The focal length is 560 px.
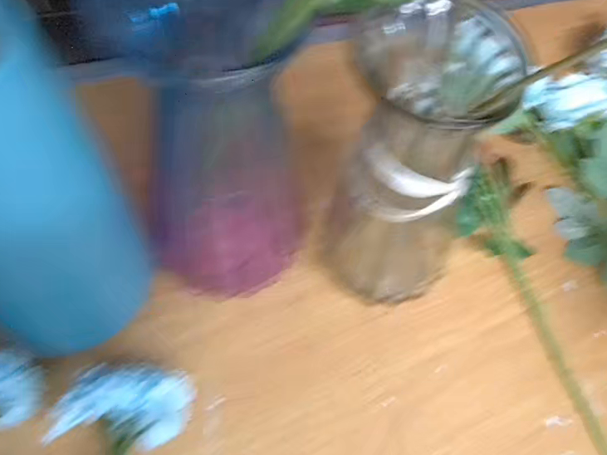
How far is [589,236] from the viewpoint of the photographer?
1.499ft

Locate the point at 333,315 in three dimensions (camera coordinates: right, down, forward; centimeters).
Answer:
(2.6, 6.1, 42.7)

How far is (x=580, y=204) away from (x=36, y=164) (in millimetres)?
414

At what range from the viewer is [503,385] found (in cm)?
40.5

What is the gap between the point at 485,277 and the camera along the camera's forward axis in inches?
17.50

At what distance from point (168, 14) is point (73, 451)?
253 mm

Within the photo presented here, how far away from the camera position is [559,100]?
0.457 m

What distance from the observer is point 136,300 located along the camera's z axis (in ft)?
1.324

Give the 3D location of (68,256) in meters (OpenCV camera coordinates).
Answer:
(-0.117, 0.013, 0.329)

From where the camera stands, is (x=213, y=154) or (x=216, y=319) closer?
(x=213, y=154)

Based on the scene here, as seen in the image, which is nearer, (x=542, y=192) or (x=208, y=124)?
(x=208, y=124)

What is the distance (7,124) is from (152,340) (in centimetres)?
19.5

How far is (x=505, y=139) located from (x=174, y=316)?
323 millimetres

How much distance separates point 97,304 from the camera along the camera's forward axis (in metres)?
0.376

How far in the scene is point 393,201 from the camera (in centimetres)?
33.4

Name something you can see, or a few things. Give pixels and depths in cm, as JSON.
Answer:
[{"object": "wooden table", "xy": [393, 425], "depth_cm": 39.2}]

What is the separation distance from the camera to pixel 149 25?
26.3 centimetres

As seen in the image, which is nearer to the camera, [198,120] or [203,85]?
[203,85]
